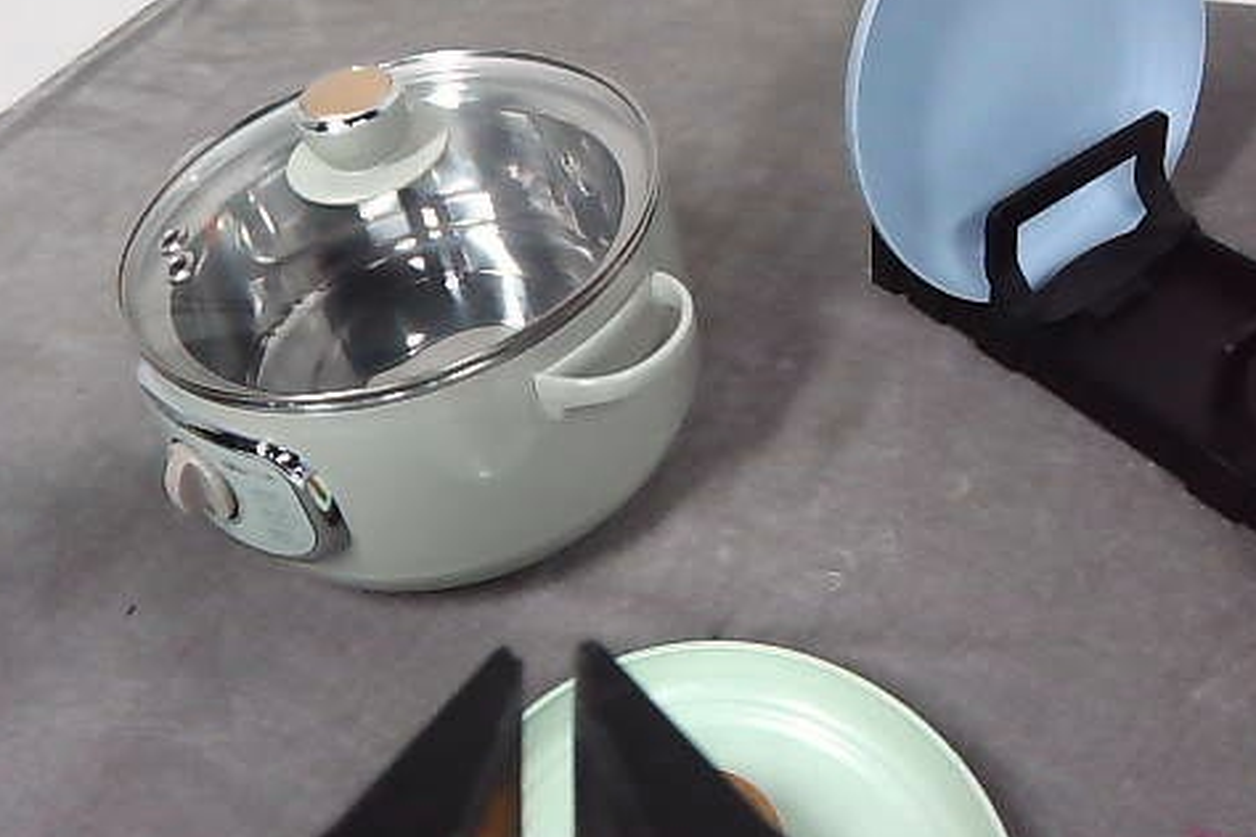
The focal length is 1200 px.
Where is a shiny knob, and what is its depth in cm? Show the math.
Position in the image: (200, 493)
Endpoints: (167, 463), (232, 521)
Size in pixels = sqrt((232 - 167)**2 + (521 - 463)**2) = 87 px
Real size ~ 3.5 cm
Distance = focal length * real size / size in pixels = 1200 * 3.5 / 87 = 48.3 cm
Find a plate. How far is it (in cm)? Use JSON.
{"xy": [1032, 19], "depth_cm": 55.9}
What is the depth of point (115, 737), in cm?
52.2
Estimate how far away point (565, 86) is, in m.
0.563
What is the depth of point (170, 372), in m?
0.475
